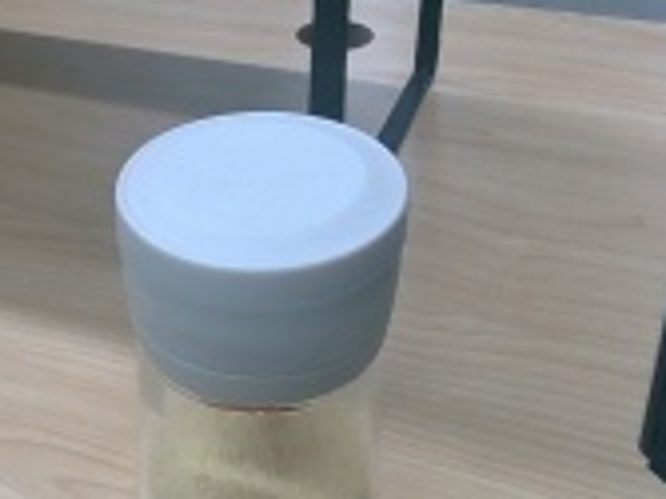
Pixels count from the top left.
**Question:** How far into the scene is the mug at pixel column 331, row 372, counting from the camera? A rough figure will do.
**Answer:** This photo doesn't show any mug.

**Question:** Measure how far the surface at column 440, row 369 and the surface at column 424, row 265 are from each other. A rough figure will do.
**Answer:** Roughly 80 mm.

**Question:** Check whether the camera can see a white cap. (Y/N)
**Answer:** Y.

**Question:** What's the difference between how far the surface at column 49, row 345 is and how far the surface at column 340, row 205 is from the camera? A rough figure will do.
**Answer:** Roughly 167 mm.

